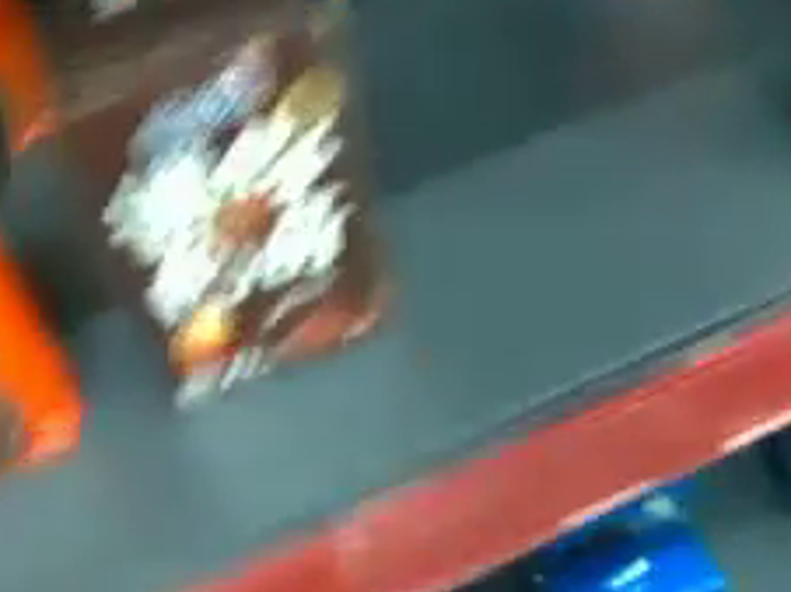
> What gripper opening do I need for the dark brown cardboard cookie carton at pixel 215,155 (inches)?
~3.5 in.
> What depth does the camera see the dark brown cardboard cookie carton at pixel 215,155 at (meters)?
~0.355 m.
